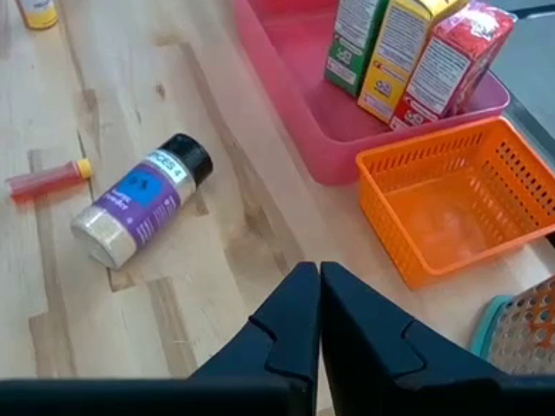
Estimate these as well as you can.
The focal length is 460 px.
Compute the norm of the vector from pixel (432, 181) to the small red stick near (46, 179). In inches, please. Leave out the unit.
13.2
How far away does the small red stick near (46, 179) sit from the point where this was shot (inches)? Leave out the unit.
14.6
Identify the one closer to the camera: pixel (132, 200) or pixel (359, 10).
pixel (132, 200)
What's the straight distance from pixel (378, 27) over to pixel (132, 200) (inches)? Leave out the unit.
10.3
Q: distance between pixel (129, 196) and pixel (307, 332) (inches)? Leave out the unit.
11.2
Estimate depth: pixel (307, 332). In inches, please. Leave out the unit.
2.8
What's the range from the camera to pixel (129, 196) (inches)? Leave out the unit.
13.0
